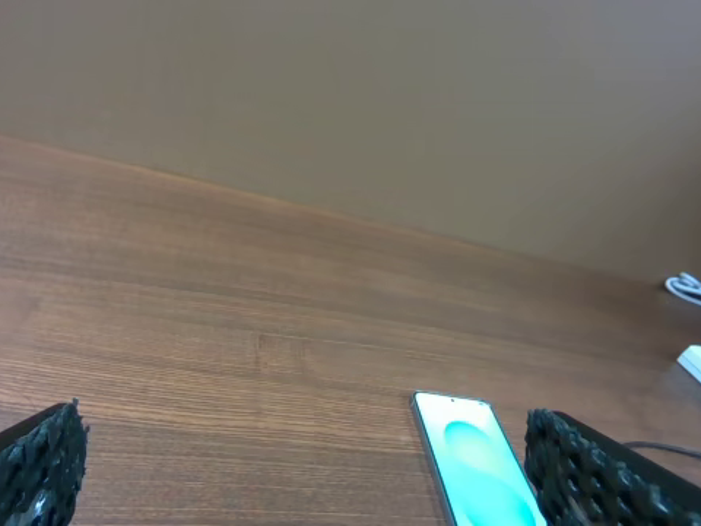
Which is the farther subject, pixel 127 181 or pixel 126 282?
pixel 127 181

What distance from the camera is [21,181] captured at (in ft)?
1.47

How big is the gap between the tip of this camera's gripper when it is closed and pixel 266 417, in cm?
23.2

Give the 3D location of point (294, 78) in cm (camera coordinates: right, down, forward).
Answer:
(-6.6, -21.5, 54.8)

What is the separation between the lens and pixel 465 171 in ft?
2.16

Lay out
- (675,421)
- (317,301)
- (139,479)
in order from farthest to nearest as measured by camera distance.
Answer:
1. (675,421)
2. (317,301)
3. (139,479)

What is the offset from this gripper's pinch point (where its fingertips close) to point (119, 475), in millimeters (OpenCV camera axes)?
(-116, 80, 148)

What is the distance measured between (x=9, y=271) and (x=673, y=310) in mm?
871

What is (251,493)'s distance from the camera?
0.26 meters

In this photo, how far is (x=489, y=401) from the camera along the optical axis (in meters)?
0.41

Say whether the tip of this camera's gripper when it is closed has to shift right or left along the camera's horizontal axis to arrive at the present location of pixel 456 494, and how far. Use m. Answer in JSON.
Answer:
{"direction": "right", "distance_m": 0.075}

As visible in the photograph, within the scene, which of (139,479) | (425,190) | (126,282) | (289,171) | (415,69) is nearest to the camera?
(139,479)

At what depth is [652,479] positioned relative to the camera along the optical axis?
69mm

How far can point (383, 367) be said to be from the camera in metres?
0.40

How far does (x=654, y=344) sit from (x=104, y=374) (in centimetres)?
64.4

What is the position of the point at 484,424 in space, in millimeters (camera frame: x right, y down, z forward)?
(101, 123, 368)

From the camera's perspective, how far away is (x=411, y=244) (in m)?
0.64

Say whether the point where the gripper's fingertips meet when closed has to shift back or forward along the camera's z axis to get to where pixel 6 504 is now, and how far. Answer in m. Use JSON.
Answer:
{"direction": "back", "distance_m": 0.025}

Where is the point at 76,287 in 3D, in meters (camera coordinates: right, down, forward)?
(-0.213, 0.019, 0.352)

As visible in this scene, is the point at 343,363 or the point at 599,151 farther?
the point at 599,151

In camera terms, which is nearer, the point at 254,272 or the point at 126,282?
the point at 126,282

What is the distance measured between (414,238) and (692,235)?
0.48 m

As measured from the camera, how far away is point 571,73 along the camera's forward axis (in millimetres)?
611

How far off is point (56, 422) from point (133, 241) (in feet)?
1.25

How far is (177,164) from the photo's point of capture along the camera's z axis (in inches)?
22.64

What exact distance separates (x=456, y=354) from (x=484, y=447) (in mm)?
116

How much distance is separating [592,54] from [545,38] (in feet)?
0.23
